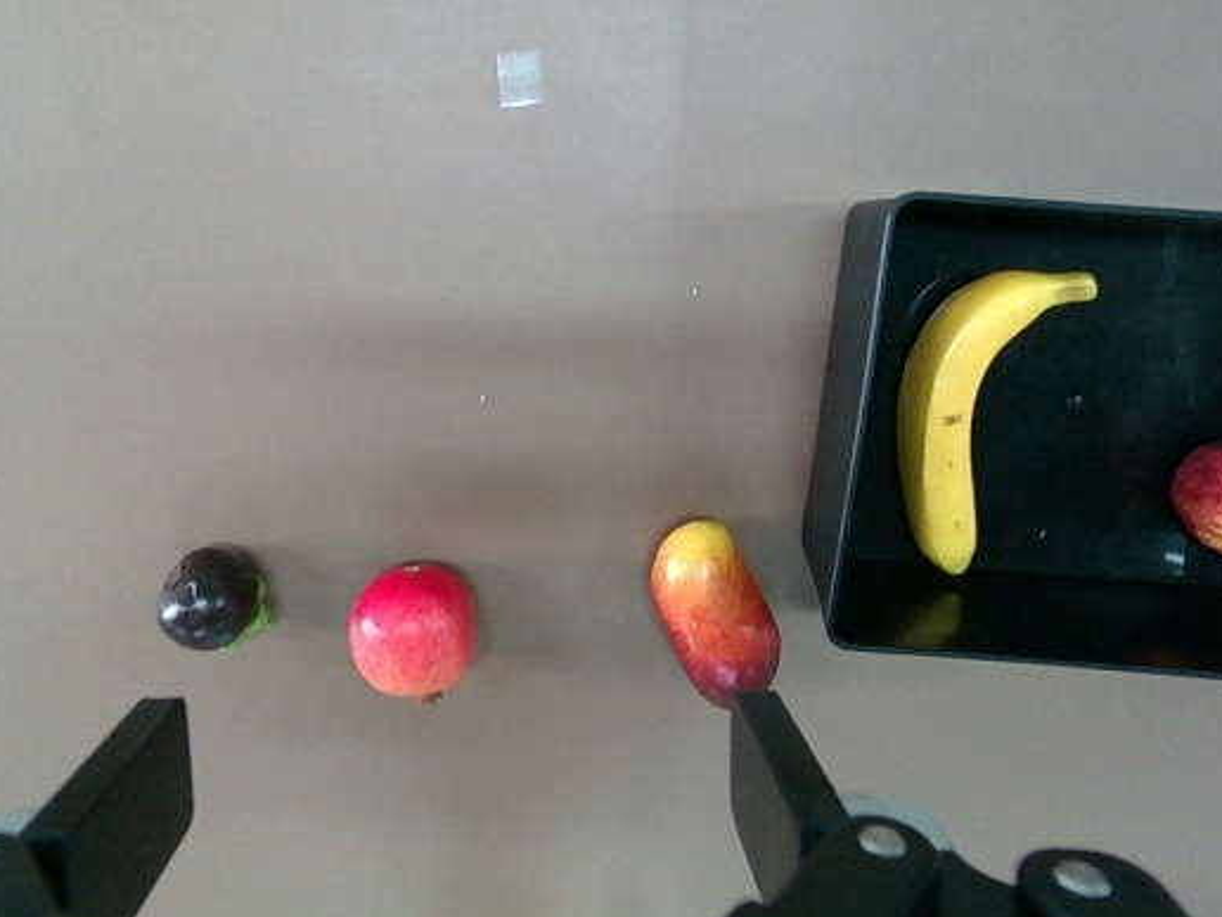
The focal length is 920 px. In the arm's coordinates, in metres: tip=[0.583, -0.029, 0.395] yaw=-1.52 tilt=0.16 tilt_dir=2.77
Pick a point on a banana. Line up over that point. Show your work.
Banana: at (986, 311)
Where the gripper would land: (549, 319)
Offset right in the picture ≈ 0.242 m
Offset up in the picture ≈ 0.009 m
Picture right, in the arm's axes = (cos(yaw), sin(yaw)) = (cos(-1.52), sin(-1.52)) = (0.051, -0.999)
Picture up, in the arm's axes = (-sin(yaw), cos(yaw)) = (0.999, 0.051)
Move = offset right · picture right + offset up · picture up = 0.242 · (0.051, -0.999) + 0.009 · (0.999, 0.051) = (0.021, -0.241) m
New position = tip + move = (0.583, -0.029) + (0.021, -0.241) = (0.604, -0.270) m
Length of the move = √(0.021² + (-0.241)²) = 0.242 m
Lined up before moving (within 0.02 m)? 0.242 ≥ 0.02, so no
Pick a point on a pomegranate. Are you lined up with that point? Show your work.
Pomegranate: at (413, 612)
Where the gripper would land: (549, 319)
Offset right in the picture ≈ -0.080 m
Offset up in the picture ≈ -0.165 m
Picture right, in the arm's axes = (cos(yaw), sin(yaw)) = (cos(-1.52), sin(-1.52)) = (0.051, -0.999)
Picture up, in the arm's axes = (-sin(yaw), cos(yaw)) = (0.999, 0.051)
Move = offset right · picture right + offset up · picture up = -0.080 · (0.051, -0.999) + (-0.165) · (0.999, 0.051) = (-0.169, 0.072) m
New position = tip + move = (0.583, -0.029) + (-0.169, 0.072) = (0.414, 0.043) m
Length of the move = √((-0.169)² + 0.072²) = 0.184 m
Lined up (within 0.02 m)? 0.184 ≥ 0.02, so no
